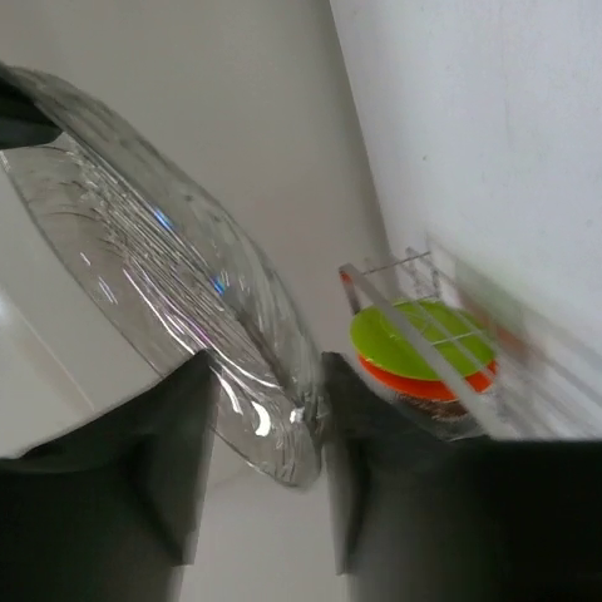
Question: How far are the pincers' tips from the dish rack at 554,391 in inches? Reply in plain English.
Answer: From the end effector fingertips to the dish rack at 554,391 it is 16 inches.

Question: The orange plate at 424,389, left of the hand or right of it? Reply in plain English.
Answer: In the photo, the orange plate at 424,389 is found to the right of the gripper.

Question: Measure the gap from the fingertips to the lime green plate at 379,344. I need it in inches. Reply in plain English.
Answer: The lime green plate at 379,344 sits 15 inches from the gripper's fingertips.

